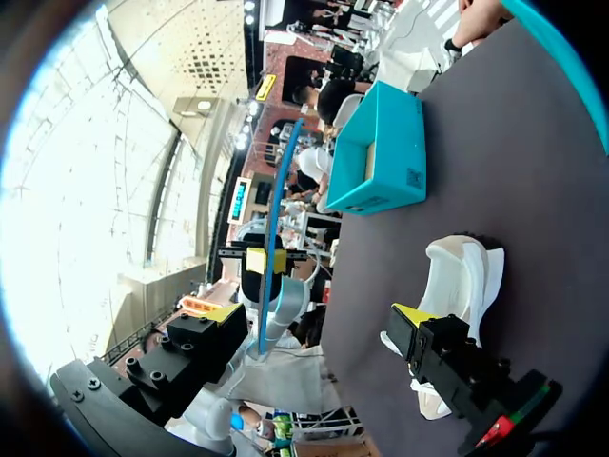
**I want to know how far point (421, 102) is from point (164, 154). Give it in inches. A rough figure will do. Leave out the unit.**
285

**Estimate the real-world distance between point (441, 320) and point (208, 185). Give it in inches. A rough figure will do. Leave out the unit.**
291

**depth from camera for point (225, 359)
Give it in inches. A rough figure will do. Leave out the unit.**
3

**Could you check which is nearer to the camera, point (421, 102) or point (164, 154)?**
point (421, 102)

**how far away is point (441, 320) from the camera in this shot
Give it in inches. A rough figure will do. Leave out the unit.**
3

